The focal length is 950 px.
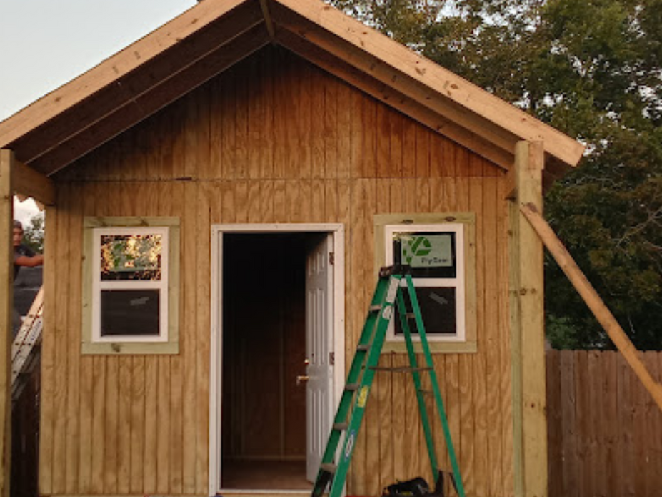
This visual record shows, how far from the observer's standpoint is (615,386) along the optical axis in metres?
9.60

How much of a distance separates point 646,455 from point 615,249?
5811mm

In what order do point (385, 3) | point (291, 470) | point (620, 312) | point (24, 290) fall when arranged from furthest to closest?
point (385, 3) > point (620, 312) > point (24, 290) > point (291, 470)

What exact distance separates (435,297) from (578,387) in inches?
114

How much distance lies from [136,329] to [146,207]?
97cm

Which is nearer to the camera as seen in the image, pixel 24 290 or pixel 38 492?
pixel 38 492

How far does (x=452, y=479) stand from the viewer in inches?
284

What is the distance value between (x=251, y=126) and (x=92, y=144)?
127 centimetres

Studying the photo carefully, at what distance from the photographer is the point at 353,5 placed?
2028cm

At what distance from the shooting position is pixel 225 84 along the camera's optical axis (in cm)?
774

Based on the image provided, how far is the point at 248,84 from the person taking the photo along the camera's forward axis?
7.74 metres

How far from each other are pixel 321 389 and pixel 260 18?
3.09 m

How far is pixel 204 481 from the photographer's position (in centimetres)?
746

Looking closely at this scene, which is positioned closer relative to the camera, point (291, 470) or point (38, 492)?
point (38, 492)

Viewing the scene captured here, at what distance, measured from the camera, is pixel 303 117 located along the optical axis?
25.3ft

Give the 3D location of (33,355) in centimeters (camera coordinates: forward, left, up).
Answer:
(905, 283, -101)

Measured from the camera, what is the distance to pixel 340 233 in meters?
7.61

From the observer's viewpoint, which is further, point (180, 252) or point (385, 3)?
point (385, 3)

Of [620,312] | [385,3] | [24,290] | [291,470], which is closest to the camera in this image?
[291,470]

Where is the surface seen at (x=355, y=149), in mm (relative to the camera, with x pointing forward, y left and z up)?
(7691, -196, 801)

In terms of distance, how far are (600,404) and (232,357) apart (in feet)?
13.4

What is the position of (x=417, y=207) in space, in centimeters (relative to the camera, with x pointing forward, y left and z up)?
(762, -69, 33)

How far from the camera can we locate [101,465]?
748cm
